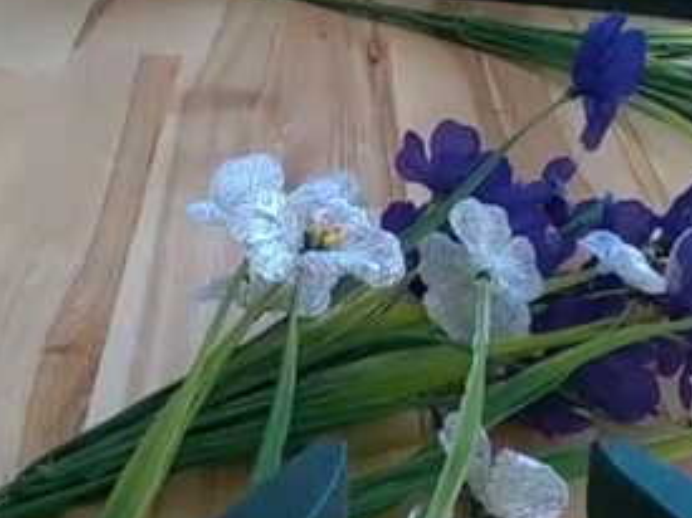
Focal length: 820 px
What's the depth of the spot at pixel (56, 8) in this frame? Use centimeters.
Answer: approx. 37.6 cm
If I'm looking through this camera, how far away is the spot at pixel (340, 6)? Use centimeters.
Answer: approx. 39.7 cm
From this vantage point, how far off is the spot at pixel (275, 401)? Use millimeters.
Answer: approx. 175 mm
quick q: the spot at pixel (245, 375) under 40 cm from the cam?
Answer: yes
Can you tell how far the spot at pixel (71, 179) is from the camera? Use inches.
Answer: approx. 11.0 in
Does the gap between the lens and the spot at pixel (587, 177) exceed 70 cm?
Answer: no
